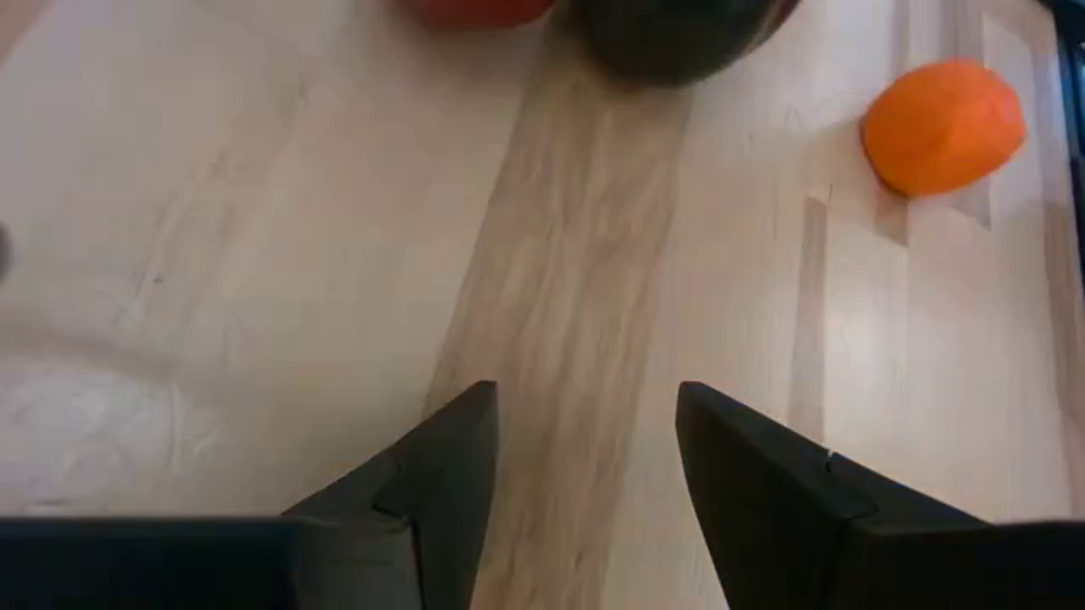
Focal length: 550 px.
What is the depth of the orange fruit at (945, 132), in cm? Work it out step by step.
Actual size ≈ 4.1 cm
Opposite edges: (914, 70), (971, 184)
Size in pixels = √((971 − 914)² + (184 − 70)²) = 127 px
Distance from the camera = focal length × actual size / size in pixels = 550 × 4.1 / 127 = 17.8 cm
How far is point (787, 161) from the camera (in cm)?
16.9
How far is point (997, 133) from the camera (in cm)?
16.3
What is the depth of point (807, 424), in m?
0.147
